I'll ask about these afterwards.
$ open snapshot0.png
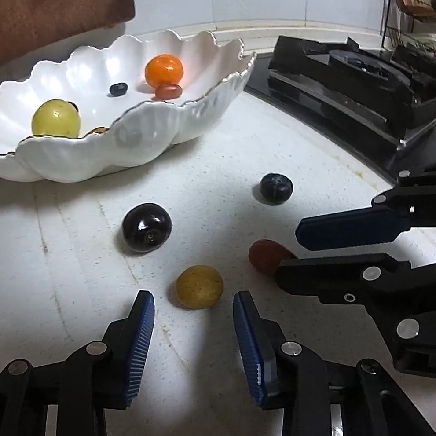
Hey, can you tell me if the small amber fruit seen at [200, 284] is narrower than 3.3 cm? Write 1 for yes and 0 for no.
1
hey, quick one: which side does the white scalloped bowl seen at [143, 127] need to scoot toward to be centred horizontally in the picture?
right
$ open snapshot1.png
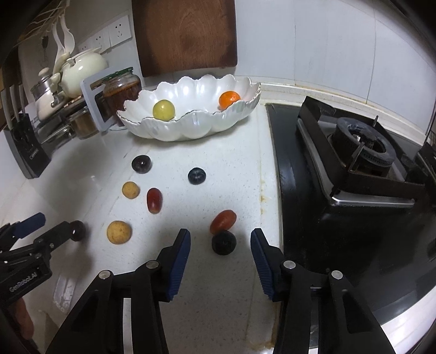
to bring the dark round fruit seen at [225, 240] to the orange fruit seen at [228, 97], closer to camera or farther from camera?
farther
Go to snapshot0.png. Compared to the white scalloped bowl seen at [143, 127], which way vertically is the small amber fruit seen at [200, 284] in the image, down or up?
down
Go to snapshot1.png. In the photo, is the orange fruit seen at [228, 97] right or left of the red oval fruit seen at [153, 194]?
right
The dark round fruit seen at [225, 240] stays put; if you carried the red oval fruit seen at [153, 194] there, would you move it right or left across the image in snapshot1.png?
right
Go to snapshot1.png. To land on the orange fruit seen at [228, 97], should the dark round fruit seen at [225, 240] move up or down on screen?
up
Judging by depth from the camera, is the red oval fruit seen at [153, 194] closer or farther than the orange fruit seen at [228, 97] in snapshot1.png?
closer
